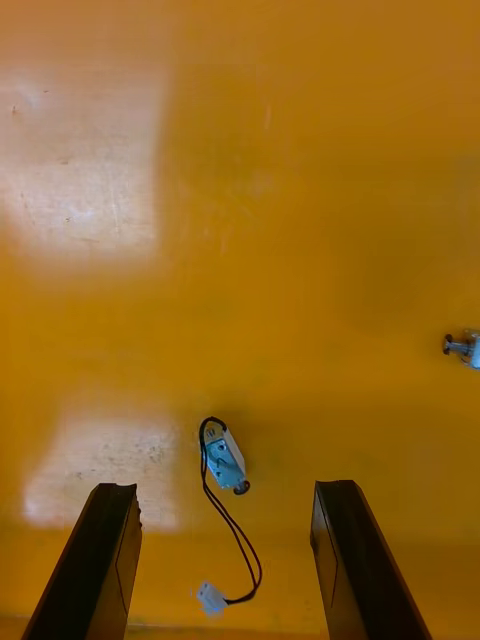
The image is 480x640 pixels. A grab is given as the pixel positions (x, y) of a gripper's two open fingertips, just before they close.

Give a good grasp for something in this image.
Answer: [[184, 474], [268, 442]]

